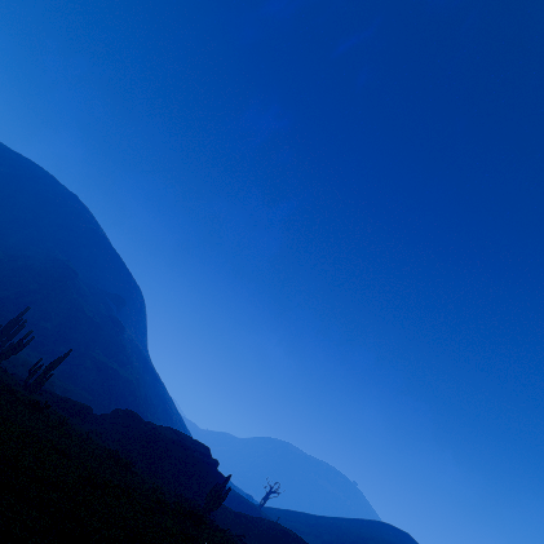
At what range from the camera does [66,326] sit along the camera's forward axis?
249 feet

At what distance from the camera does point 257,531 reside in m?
42.5

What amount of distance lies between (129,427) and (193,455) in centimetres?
709

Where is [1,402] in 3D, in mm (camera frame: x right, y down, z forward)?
(-7550, 3751, 12007)

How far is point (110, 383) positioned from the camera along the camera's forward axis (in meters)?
71.9

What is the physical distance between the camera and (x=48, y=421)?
15264 millimetres

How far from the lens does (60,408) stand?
3649cm

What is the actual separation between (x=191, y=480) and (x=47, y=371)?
16.9 metres

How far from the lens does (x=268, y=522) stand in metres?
45.0

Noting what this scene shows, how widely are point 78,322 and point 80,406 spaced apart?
4596 cm

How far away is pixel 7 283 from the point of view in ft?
245

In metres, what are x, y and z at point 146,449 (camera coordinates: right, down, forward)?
(-11.03, 15.97, 36.65)

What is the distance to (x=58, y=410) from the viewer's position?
112 feet

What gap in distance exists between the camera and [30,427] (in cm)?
1095

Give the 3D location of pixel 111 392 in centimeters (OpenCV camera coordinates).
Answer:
(-2667, 2063, 7051)
